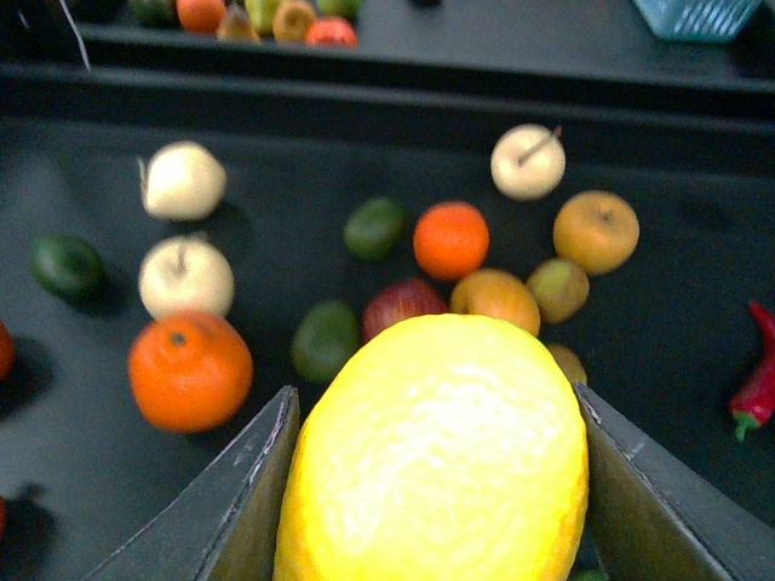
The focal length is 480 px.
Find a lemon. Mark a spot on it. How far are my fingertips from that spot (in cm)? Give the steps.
Where the fingertips would meet: pixel (425, 404), depth ≈ 10.0 cm
Lemon: pixel (441, 448), depth ≈ 7.9 cm
Forward = object depth − fingertip depth = 7.9 − 10.0 = -2.1 cm
Right of the fingertips ≈ 0.1 cm
Down from the fingertips ≈ 0.2 cm
Total distance = √(forward² + right² + down²) = √((-2.1)² + 0.1² + 0.2²) = 2.1 cm
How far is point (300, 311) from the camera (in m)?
0.50
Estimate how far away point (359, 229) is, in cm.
53.4
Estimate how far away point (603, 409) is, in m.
0.09
